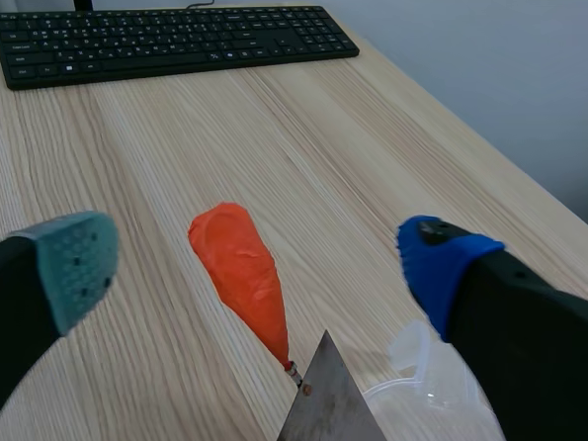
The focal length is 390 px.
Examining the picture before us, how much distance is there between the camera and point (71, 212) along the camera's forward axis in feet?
0.925

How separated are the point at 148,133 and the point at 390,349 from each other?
0.896 feet

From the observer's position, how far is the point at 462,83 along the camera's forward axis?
664mm

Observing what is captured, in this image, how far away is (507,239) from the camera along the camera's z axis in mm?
363

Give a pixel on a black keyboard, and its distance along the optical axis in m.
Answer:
(168, 43), 0.423 m

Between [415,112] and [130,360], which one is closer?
[130,360]

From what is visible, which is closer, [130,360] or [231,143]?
[130,360]

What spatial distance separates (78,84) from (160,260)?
8.63 inches

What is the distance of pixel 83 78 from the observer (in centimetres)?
36.6

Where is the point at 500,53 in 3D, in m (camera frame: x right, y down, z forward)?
(0.335, -0.271, 0.620)

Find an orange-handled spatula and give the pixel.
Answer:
(240, 273)

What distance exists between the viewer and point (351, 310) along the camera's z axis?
0.921 ft

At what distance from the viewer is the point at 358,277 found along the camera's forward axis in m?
0.301

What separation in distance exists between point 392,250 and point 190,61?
0.955 feet

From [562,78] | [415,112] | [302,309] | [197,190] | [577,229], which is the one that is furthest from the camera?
[562,78]

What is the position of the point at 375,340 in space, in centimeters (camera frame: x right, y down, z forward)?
(5.6, 8.4, 27.0)

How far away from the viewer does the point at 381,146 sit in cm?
41.3

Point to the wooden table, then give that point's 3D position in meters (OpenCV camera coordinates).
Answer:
(120,161), at (-0.146, -0.049, 0.322)

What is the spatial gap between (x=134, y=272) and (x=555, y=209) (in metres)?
0.418

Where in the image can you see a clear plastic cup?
[421,364]

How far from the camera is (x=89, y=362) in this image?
0.732 ft
